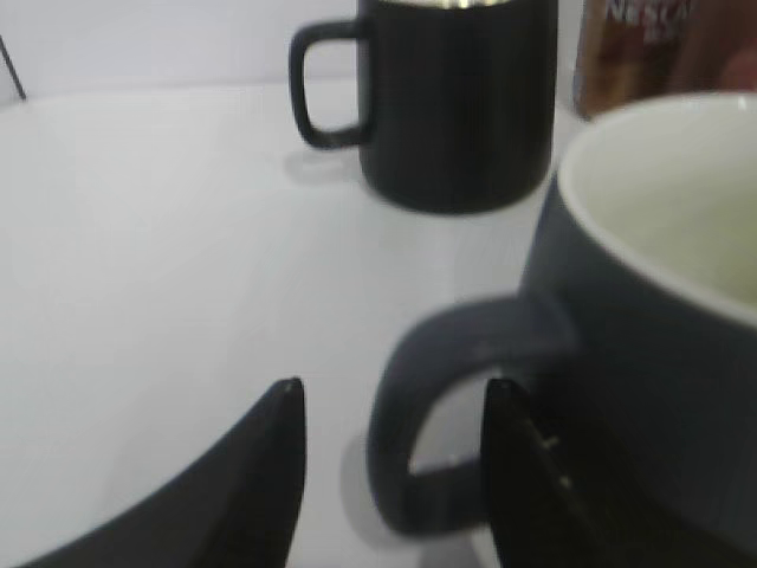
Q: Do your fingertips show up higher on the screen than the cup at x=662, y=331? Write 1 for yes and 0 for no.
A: 0
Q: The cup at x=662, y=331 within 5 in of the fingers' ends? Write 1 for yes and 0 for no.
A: 1
